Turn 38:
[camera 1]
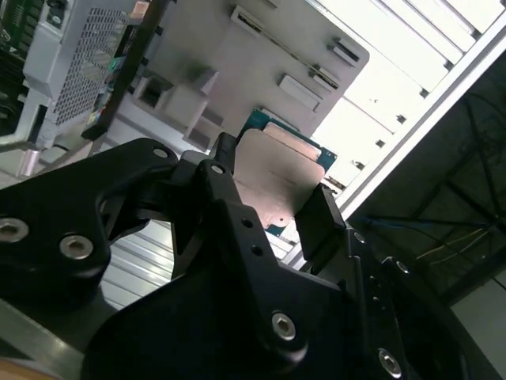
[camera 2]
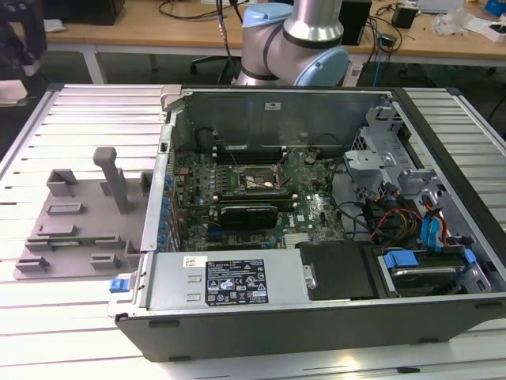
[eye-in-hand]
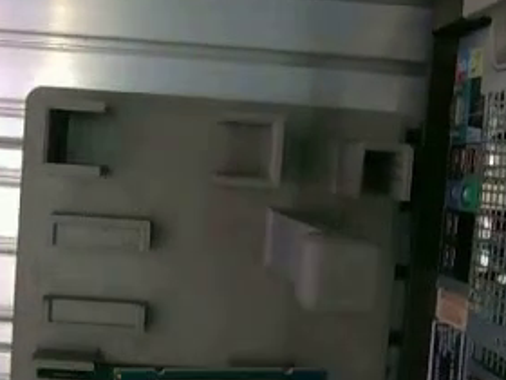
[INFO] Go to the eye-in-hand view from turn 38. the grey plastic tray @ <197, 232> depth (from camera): 40.2 centimetres
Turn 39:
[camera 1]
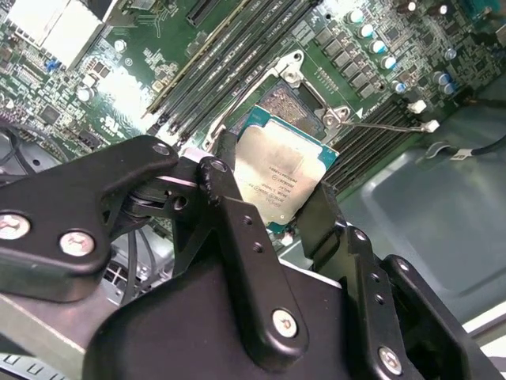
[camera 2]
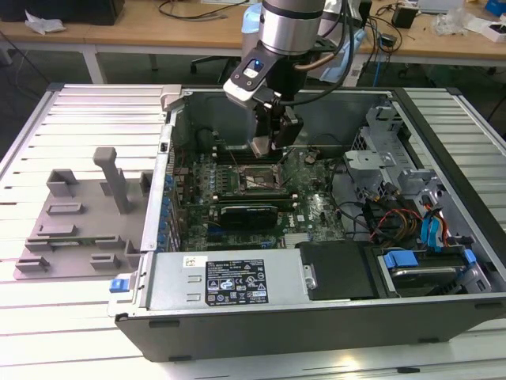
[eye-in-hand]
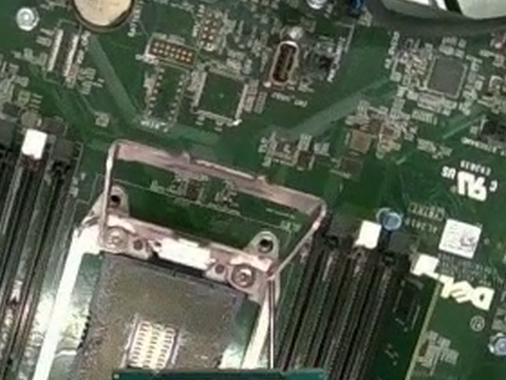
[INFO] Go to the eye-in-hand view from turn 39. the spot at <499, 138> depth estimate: 26.4 centimetres
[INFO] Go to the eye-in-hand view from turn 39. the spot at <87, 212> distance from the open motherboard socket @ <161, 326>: 4.9 centimetres
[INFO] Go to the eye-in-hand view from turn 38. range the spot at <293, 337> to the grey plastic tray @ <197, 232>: 8.2 centimetres
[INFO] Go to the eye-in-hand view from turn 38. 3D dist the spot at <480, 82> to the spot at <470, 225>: 7.3 centimetres
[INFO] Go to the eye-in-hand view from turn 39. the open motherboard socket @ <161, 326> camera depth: 25.4 centimetres
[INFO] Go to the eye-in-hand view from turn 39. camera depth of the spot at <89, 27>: 24.5 centimetres
